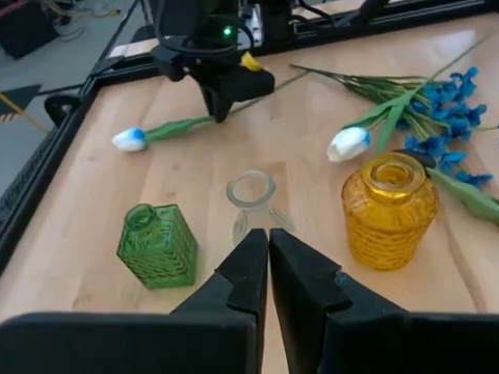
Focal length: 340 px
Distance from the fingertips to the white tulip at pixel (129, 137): 40.9 centimetres.
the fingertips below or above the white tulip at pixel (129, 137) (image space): Below.
